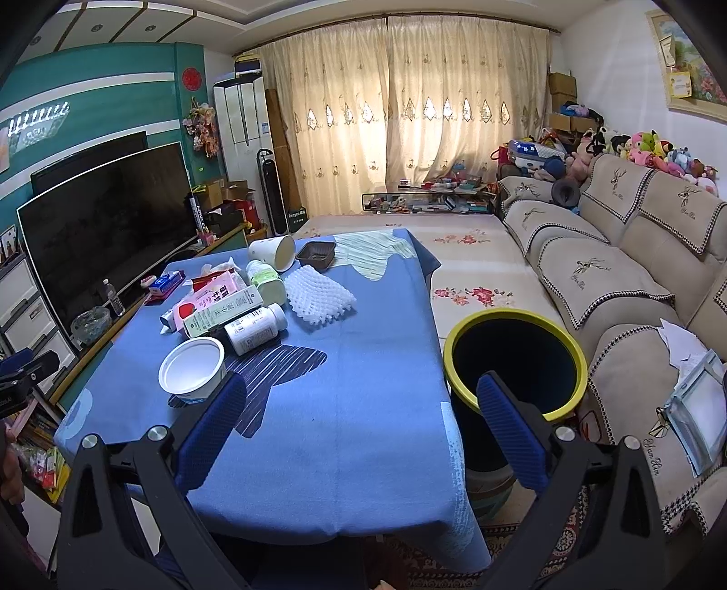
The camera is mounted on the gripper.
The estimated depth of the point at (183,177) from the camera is 70.0 inches.
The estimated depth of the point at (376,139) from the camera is 101.5 inches.
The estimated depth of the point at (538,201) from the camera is 64.3 inches.
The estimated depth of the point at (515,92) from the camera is 74.8 inches.
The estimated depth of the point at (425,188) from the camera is 100.1 inches.
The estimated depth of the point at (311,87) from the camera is 90.8 inches.
